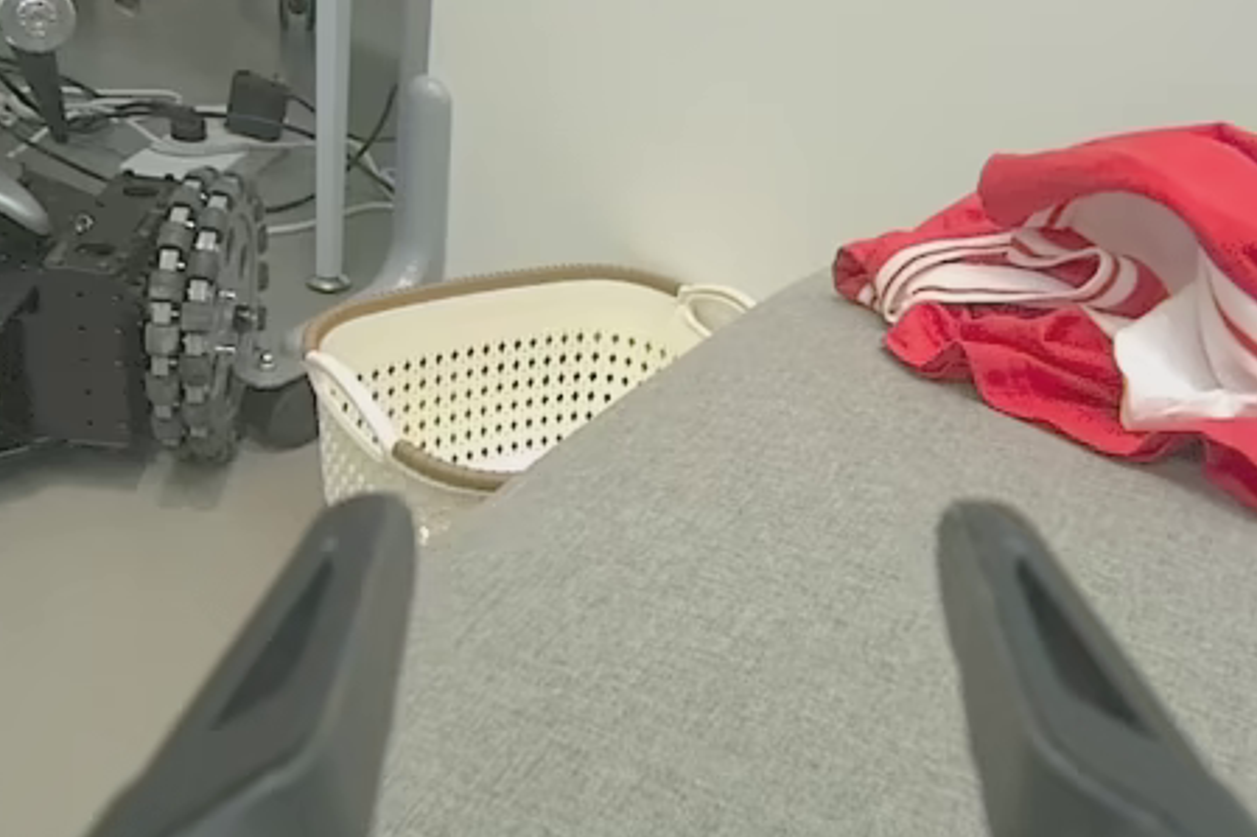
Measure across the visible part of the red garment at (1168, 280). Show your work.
Physical size ≈ 11.2 cm
Edge pixels: (1102, 452), (1227, 128)
Size in pixels = √((1227 - 1102)² + (452 - 128)²) = 347 px
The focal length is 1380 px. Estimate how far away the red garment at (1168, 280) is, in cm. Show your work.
Distance = focal length · physical size / size in pixels = 1380 · 11.2 / 347 = 44.5 cm
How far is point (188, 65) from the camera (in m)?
1.854
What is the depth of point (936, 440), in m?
0.420
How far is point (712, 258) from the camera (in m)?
1.010
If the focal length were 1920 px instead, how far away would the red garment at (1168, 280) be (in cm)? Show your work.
Distance = focal length · physical size / size in pixels = 1920 · 11.2 / 347 = 62.0 cm
